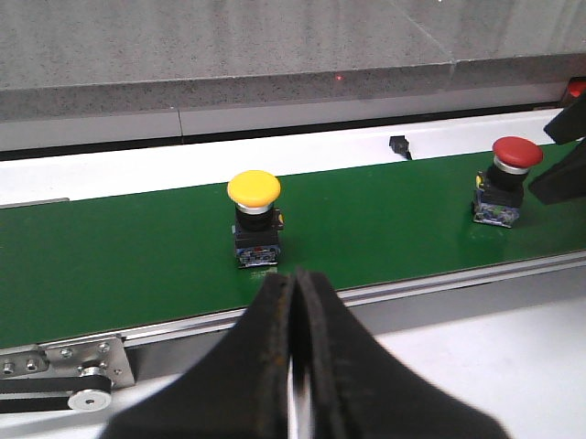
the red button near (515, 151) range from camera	36.1cm.
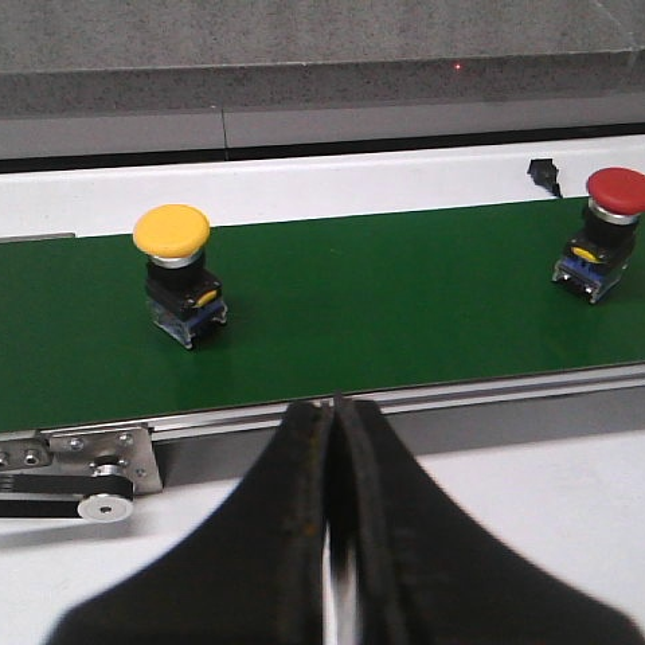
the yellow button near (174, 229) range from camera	32.1cm.
